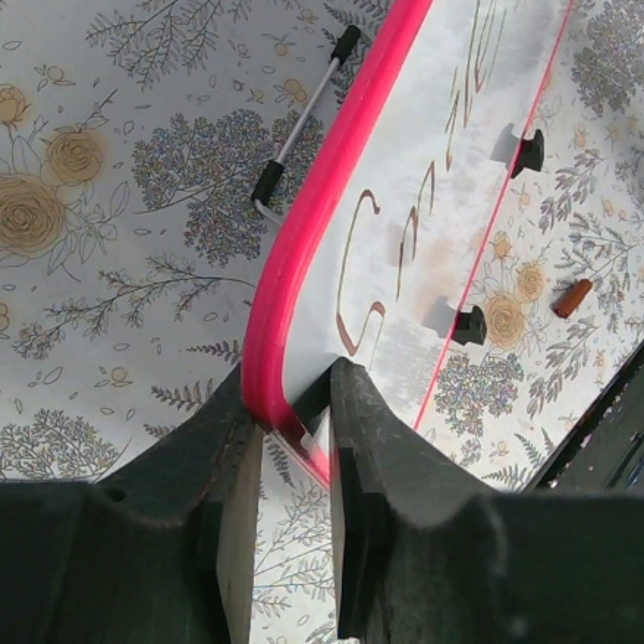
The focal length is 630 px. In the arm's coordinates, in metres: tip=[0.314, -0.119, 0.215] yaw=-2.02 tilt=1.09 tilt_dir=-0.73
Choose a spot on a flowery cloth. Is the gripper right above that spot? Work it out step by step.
Flowery cloth: pixel (72, 78)
Going straight down, the gripper lands at: (123, 384)
Offset right in the picture ≈ -0.036 m
Offset up in the picture ≈ 0.157 m
Picture right, in the arm's axes = (cos(yaw), sin(yaw)) = (cos(-2.02), sin(-2.02)) = (-0.434, -0.901)
Picture up, in the arm's axes = (-sin(yaw), cos(yaw)) = (0.901, -0.434)
Move = offset right × picture right + offset up × picture up = -0.036 × (-0.434, -0.901) + 0.157 × (0.901, -0.434) = (0.157, -0.036) m
New position = tip + move = (0.314, -0.119) + (0.157, -0.036) = (0.471, -0.155) m
Length of the move = √(0.157² + (-0.036)²) = 0.161 m
Lined up (within 0.02 m)? 0.161 ≥ 0.02, so no
